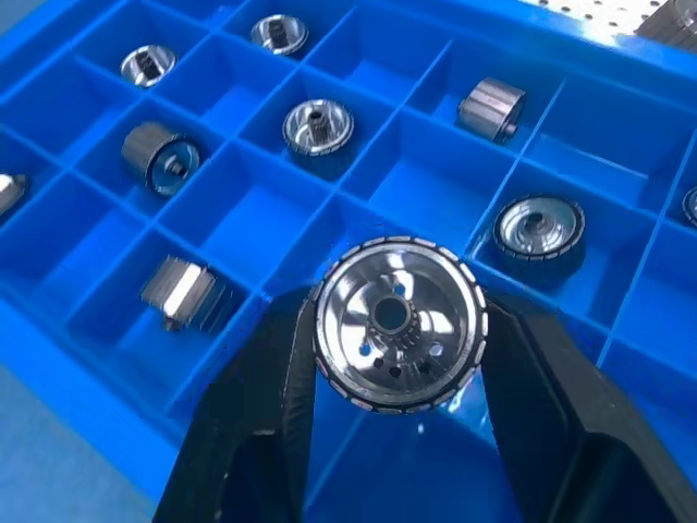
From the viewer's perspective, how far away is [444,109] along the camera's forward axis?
21.9cm

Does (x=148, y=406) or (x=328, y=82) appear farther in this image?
(x=328, y=82)

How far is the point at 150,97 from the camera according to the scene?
0.201m

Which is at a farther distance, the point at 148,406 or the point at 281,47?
the point at 281,47

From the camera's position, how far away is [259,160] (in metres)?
0.186

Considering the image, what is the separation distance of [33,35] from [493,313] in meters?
0.249

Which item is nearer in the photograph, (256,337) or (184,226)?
(256,337)

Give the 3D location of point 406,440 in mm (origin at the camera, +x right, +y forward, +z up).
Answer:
(19, 144, -60)

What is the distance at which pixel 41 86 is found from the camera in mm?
209

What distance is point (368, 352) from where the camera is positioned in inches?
3.80

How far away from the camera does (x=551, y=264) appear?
6.31 inches

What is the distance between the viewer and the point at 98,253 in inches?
7.84

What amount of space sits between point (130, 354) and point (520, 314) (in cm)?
15.9

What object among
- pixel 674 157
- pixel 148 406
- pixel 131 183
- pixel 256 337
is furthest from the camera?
pixel 131 183

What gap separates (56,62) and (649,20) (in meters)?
0.311

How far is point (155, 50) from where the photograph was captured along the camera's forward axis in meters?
0.227

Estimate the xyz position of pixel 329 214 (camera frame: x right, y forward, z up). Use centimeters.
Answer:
(-0.9, 17.3, 2.0)

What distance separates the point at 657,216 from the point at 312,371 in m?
0.142

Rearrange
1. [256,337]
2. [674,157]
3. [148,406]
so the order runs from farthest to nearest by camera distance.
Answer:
[674,157] → [148,406] → [256,337]

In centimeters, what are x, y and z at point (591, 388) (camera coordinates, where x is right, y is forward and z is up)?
(3.6, 6.3, -1.9)

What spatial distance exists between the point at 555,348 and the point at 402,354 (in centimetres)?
3.4

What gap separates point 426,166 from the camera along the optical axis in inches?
8.01

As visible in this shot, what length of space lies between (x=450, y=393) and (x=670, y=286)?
130mm
